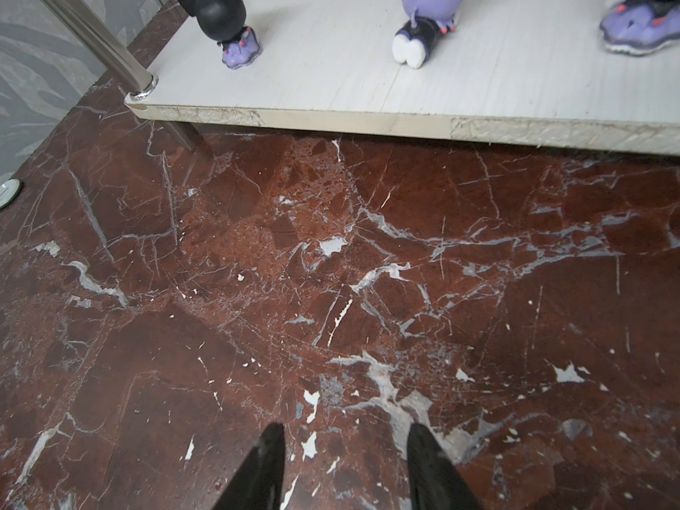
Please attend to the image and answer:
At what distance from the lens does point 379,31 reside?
0.217 meters

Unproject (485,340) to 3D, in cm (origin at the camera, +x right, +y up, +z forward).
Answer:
(8.2, -4.5, 17.1)

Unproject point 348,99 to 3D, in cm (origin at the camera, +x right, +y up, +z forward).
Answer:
(0.5, 9.1, 19.6)

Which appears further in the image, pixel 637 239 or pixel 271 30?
pixel 271 30

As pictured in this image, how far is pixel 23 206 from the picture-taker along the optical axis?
1.348 ft

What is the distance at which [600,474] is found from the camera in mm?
133

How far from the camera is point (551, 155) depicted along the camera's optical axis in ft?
0.681

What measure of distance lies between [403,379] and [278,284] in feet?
0.362

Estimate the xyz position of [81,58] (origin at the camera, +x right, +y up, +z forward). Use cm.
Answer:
(-46.5, 32.9, 56.4)

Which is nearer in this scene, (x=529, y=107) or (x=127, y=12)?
(x=529, y=107)

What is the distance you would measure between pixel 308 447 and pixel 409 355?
77 mm

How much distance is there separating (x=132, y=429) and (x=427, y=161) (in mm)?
282

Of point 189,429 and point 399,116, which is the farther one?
point 189,429

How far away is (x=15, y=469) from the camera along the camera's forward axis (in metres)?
0.231

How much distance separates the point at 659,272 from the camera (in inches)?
6.27

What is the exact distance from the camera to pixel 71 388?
249mm

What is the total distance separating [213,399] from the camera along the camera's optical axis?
206mm

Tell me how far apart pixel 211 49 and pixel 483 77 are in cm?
24.4

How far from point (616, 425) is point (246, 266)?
240 millimetres

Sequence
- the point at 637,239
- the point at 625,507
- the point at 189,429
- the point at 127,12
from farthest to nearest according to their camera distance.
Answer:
the point at 127,12 → the point at 189,429 → the point at 637,239 → the point at 625,507

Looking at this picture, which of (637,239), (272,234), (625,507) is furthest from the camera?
(272,234)

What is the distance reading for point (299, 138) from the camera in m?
0.296

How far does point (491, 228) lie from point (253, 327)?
0.573 ft
